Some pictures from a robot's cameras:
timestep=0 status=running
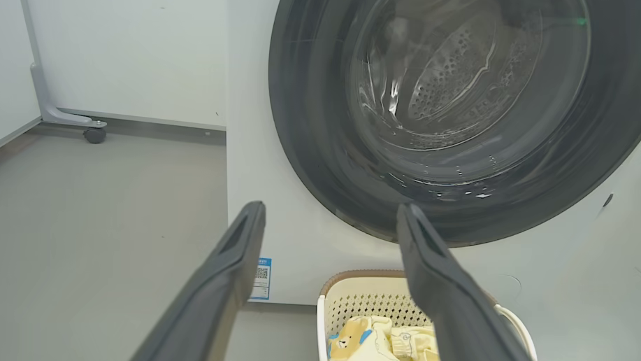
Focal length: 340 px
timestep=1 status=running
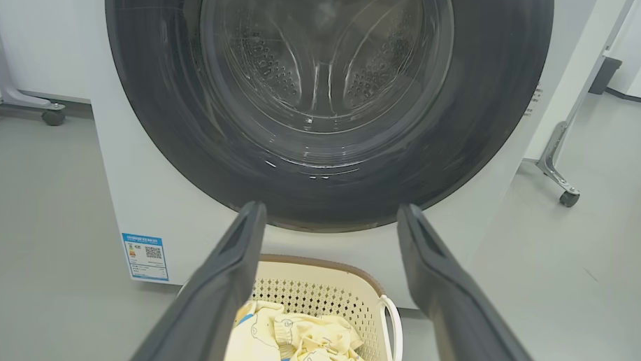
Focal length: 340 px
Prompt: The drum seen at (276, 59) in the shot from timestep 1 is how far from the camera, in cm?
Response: Around 45.4 centimetres

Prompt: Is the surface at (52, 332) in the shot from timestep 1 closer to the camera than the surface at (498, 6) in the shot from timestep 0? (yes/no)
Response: No

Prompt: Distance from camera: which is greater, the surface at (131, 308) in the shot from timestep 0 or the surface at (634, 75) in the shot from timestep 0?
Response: The surface at (131, 308) in the shot from timestep 0

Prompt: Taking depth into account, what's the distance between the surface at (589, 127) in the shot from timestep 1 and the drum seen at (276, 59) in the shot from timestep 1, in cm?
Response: Around 215.9 centimetres

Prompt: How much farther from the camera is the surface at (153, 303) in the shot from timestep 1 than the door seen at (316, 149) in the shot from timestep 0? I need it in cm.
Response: 18.3 centimetres

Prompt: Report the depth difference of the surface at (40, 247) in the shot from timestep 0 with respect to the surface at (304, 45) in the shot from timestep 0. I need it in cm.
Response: Around 34.2 centimetres

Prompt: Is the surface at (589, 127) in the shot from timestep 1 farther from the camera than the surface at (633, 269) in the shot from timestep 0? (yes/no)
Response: Yes

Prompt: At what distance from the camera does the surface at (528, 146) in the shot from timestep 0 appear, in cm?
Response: Around 48.5 centimetres

